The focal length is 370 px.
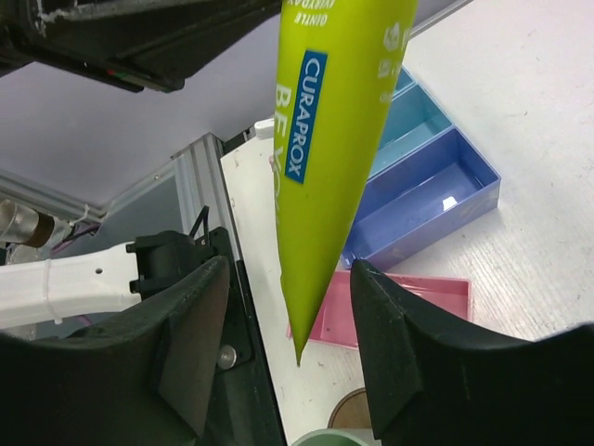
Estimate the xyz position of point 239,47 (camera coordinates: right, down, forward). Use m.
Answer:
(-0.080, -0.251, 0.525)

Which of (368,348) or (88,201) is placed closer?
(368,348)

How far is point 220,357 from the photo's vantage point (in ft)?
1.54

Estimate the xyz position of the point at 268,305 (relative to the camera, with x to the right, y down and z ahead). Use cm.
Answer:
(-3.4, 10.9, 47.6)

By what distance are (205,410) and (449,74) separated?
0.49m

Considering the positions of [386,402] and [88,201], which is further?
[88,201]

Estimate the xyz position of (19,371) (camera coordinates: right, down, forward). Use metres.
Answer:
(-0.032, 0.017, 0.042)

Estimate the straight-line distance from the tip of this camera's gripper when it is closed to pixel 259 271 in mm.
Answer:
357

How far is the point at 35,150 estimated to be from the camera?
0.56m

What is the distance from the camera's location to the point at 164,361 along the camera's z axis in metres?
0.08

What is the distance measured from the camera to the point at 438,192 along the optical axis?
1.382ft

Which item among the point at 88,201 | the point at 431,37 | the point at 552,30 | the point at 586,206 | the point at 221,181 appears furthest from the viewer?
the point at 88,201

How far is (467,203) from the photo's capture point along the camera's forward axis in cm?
34.6

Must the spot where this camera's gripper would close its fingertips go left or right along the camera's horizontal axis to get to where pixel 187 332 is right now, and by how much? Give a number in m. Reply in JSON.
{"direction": "left", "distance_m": 0.025}

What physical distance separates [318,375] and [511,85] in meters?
0.41

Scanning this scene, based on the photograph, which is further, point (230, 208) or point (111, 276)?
point (230, 208)

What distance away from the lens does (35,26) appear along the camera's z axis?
0.332 ft

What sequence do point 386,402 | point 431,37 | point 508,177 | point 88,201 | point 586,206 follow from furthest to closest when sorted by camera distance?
1. point 88,201
2. point 431,37
3. point 508,177
4. point 586,206
5. point 386,402

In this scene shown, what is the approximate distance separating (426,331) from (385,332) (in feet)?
0.07

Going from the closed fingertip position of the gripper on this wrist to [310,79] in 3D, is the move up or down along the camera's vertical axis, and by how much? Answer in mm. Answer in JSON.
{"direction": "up", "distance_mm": 53}

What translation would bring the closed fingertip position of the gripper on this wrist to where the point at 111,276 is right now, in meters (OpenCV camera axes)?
(-0.183, 0.037, 0.219)

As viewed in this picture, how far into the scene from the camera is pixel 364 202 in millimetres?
422

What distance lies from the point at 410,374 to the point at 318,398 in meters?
0.37

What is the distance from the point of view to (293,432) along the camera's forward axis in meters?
0.41

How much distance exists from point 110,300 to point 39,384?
35.9 centimetres

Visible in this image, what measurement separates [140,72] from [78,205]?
64.0 centimetres

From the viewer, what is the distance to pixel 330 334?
1.385ft
